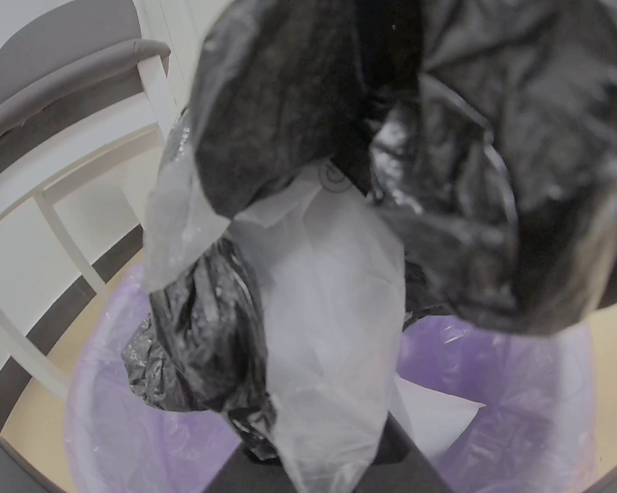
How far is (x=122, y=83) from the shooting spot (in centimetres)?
18.6

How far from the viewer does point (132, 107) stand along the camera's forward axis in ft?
0.665

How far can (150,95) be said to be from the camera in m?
0.206

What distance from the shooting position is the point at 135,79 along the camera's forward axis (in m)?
0.192

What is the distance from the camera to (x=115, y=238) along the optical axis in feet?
2.707

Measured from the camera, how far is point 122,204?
87.0cm

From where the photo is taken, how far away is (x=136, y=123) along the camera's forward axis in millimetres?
210

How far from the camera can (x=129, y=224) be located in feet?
2.954

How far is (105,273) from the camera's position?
75.8 cm
